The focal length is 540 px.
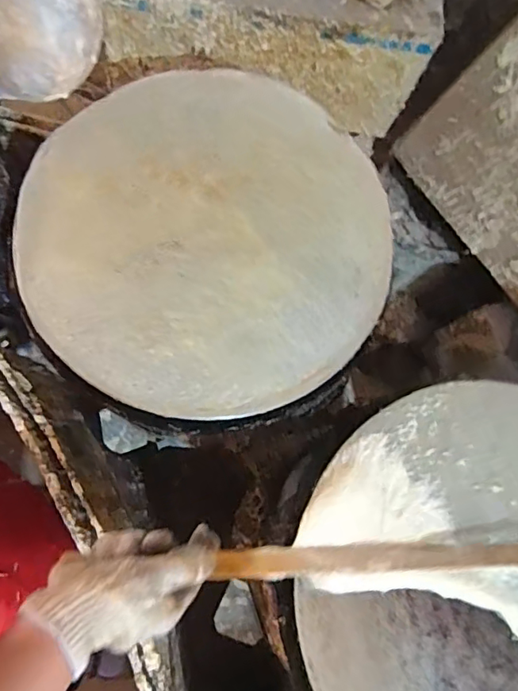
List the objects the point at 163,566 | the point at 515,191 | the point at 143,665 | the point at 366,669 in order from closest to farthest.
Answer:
the point at 163,566
the point at 366,669
the point at 143,665
the point at 515,191

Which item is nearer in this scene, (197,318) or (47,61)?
(47,61)

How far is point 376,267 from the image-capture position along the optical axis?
1.907 ft

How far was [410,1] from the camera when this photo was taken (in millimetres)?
709

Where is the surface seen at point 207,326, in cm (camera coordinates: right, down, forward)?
(-5.2, -1.8, 51.9)

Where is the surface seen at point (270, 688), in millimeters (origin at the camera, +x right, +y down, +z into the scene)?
(19, 740, 1169)

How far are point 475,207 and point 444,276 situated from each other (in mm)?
306

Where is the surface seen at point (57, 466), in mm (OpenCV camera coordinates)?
(-225, 135, 569)

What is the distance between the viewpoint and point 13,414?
1.832ft

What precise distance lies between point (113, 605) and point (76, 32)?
1.329ft

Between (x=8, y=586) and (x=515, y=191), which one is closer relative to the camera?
(x=8, y=586)

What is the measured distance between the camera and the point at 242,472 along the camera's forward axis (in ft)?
4.24

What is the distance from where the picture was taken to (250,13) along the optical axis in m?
0.68

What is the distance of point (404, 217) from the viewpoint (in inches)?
48.42

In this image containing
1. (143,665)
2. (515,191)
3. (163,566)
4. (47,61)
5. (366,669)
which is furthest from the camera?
(515,191)

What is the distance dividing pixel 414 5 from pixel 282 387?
525 mm

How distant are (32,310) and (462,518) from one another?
44.7cm

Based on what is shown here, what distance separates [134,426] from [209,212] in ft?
1.20

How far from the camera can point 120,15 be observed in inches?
27.07

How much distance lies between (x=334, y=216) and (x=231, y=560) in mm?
358

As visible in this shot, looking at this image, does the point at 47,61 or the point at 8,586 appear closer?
the point at 47,61

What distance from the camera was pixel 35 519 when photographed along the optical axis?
2.192 ft

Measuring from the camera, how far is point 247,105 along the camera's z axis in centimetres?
59.1
